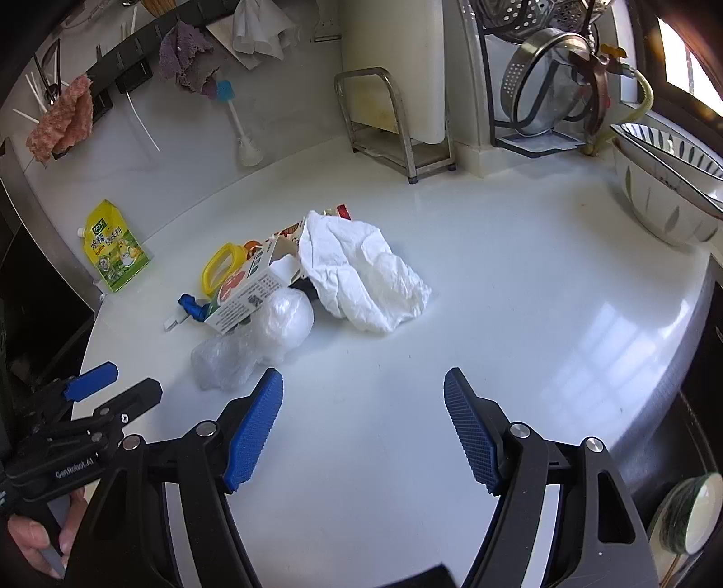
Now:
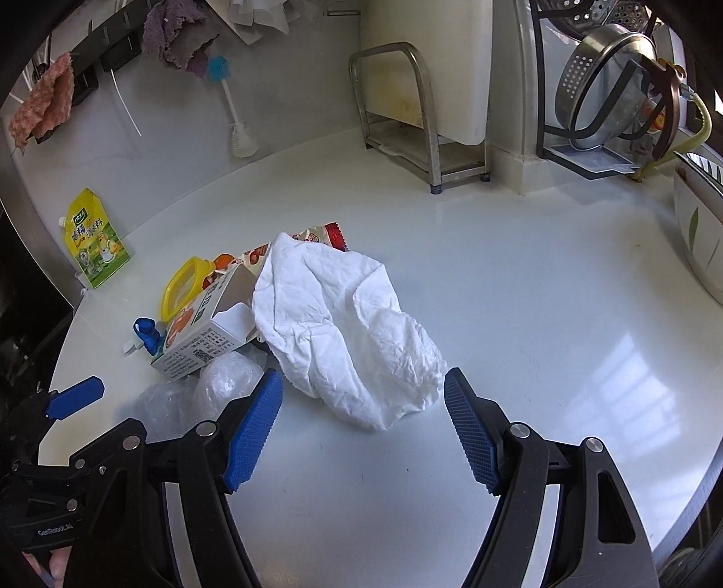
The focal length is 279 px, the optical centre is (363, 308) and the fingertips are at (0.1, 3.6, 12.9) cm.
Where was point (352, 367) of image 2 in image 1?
[365, 290]
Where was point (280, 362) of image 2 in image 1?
[317, 291]
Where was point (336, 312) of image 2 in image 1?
[350, 258]
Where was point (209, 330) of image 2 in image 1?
[265, 276]
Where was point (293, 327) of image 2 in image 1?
[325, 267]
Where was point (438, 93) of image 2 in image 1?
[407, 105]
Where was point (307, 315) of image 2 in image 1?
[332, 260]
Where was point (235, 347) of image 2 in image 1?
[283, 287]
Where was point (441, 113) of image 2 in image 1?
[410, 120]
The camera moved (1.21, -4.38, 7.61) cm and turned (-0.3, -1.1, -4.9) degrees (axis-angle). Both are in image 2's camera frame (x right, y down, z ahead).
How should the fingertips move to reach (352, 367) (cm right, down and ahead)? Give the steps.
In image 1: (365, 290)
Lens distortion: small
Without the rotation = (365, 290) rotated by (0.3, 1.1, 4.9) degrees = (372, 289)
Parallax in y = 289 - 367 = -78 px
Pixels from centre = 289 - 308 = -19 px
Depth = (focal length * move down - pixels from centre * move ahead) / parallax = (279 * (-4.38) - (-19) * 7.61) / (-78) = (-1222.02 - (-144.59)) / (-78) = -1077.43 / (-78) = 13.8 cm
Right of the camera = (x - centre x) * depth / focal length = (352 - 363) * 13.8 / 279 = -0.5 cm
Down from the camera = (y - centre y) * depth / focal length = (367 - 308) * 13.8 / 279 = 2.9 cm
From the fingertips = (right, down, depth) - fingertips = (-0.5, 2.9, 13.8) - (0.1, 3.6, 12.9) = (-0.6, -0.7, 0.9) cm
Between the fingers? maybe
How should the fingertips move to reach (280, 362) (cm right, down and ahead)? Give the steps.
In image 1: (317, 291)
Lens distortion: small
Without the rotation = (317, 291) rotated by (0.3, 1.1, 4.9) degrees = (324, 286)
Parallax in y = 286 - 362 = -76 px
Pixels from centre = 286 - 308 = -22 px
Depth = (focal length * move down - pixels from centre * move ahead) / parallax = (279 * (-4.38) - (-22) * 7.61) / (-76) = (-1222.02 - (-167.42)) / (-76) = -1054.6 / (-76) = 13.9 cm
Right of the camera ~ -4.3 cm
Down from the camera ~ 2.8 cm
From the fingertips = (right, down, depth) - fingertips = (-4.3, 2.8, 13.9) - (0.1, 3.6, 12.9) = (-4.4, -0.8, 1.0) cm
Between the fingers? maybe
